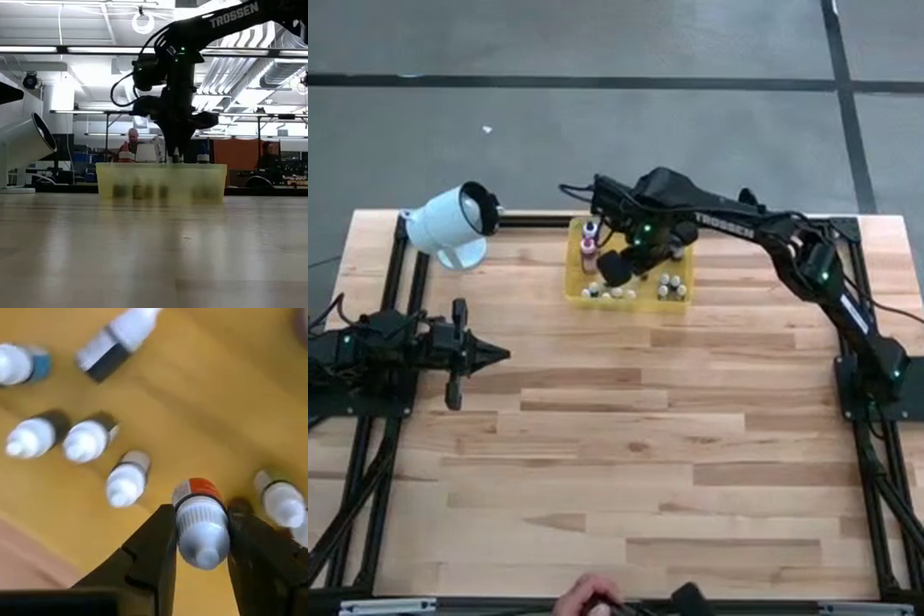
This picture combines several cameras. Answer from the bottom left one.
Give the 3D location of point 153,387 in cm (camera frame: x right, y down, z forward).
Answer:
(0.0, -4.1, 18.5)

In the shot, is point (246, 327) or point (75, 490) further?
point (75, 490)

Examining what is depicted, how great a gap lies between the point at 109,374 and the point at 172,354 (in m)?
0.036

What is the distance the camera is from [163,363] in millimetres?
181

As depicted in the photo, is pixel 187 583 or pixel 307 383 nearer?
pixel 307 383

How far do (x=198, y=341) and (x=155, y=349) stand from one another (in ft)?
0.075

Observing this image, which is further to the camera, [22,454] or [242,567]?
[22,454]

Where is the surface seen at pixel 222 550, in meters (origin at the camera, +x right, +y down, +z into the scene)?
(0.021, 0.026, 0.100)

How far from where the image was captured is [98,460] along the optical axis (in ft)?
0.658

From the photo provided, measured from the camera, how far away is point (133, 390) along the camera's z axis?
186 mm

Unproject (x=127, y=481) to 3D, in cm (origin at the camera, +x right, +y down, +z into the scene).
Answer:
(-1.2, 0.9, 15.7)

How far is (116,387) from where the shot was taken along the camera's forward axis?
0.187m

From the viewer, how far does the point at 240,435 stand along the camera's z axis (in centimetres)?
18.8

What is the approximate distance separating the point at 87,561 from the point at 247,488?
0.116 meters

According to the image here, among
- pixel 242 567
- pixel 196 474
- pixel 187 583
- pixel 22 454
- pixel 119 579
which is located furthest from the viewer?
pixel 187 583

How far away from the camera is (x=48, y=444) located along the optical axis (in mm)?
164

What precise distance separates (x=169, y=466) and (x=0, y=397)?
10.4 centimetres

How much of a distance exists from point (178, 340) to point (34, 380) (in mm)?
77

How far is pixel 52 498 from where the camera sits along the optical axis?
8.48 inches

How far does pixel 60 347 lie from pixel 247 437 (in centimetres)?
11.4

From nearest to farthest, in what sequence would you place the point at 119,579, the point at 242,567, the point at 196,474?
the point at 119,579 → the point at 242,567 → the point at 196,474

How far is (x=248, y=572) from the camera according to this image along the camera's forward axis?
0.258 ft

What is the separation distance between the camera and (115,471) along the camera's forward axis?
0.549 ft
